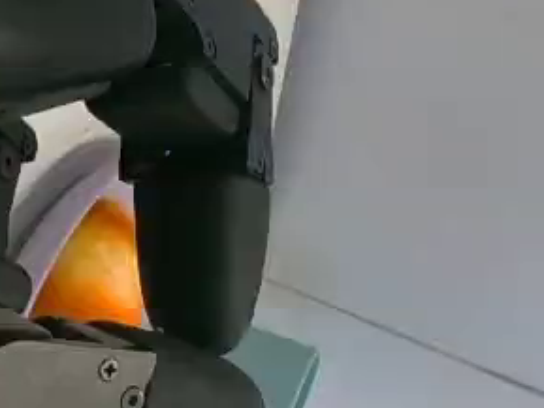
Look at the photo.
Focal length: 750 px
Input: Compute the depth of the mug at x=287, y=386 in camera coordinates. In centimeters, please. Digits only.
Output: 59.4
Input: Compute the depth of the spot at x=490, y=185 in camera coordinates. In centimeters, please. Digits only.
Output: 60.6
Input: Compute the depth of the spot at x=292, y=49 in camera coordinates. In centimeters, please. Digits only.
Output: 63.6
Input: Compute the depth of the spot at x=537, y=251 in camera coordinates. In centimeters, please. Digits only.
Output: 60.8
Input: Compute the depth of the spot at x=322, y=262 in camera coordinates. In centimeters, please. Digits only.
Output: 70.9
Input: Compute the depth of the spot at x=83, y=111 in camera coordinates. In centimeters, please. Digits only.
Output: 33.4
